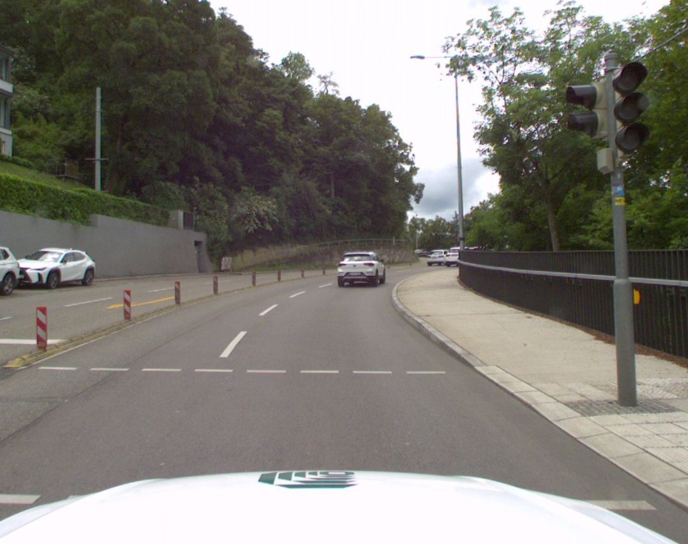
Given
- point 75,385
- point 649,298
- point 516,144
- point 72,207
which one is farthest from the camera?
point 72,207

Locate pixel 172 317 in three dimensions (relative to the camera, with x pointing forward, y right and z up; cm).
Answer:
(1381, -414, -108)

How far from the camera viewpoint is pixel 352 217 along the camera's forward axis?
61091 mm

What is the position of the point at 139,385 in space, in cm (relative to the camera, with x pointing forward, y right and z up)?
(667, -238, -130)

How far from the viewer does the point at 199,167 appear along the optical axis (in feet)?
165

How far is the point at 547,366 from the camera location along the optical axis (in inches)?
309

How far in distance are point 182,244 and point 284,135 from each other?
19812 mm

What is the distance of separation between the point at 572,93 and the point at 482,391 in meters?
3.24

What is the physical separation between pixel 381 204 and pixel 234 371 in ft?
198

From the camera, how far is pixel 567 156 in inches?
788

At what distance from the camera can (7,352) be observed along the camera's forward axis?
8737 millimetres

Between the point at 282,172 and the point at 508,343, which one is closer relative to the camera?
the point at 508,343

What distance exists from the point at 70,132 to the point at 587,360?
148 ft

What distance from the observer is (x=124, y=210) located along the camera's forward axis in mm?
32976

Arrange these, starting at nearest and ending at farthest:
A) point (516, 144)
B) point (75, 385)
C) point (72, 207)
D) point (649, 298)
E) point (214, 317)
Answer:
point (75, 385) → point (649, 298) → point (214, 317) → point (516, 144) → point (72, 207)

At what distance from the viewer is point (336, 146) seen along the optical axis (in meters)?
59.3

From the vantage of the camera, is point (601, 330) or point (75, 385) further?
point (601, 330)

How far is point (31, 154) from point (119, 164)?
631cm

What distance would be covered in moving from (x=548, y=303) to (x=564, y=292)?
33.6 inches

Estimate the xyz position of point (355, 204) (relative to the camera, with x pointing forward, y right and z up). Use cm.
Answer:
(6347, 108, 718)

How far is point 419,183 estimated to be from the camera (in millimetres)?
76515

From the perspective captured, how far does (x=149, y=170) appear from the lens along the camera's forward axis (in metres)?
46.9

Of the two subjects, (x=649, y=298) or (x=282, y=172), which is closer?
(x=649, y=298)
